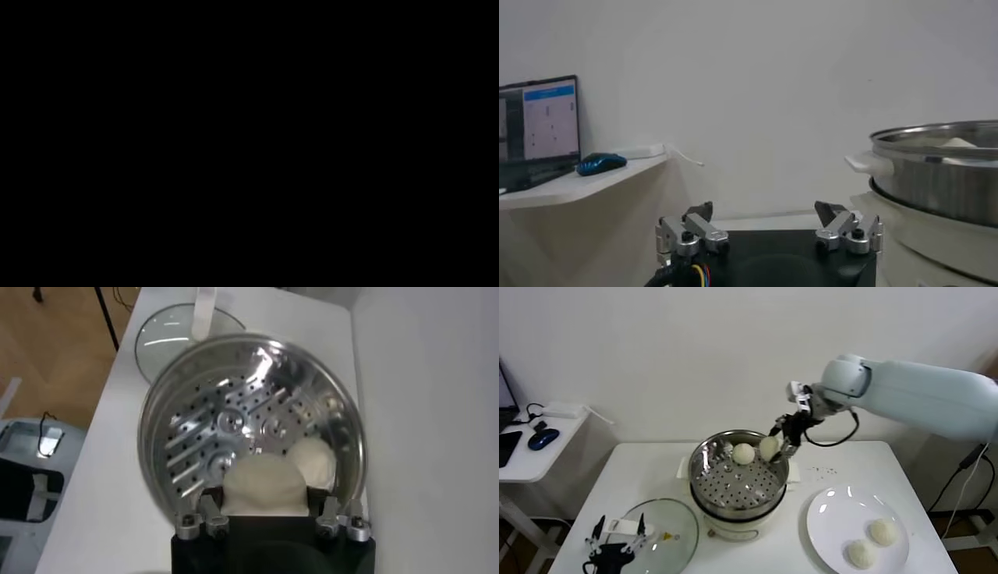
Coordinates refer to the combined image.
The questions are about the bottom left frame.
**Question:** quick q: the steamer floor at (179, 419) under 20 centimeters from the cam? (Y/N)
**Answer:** N.

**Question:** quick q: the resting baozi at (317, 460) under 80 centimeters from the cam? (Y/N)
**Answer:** Y.

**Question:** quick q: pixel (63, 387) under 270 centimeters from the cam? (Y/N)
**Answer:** Y.

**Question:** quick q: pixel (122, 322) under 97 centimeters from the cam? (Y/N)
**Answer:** N.

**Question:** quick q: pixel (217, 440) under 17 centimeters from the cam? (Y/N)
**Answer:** N.

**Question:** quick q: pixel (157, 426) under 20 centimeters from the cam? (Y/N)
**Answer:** N.

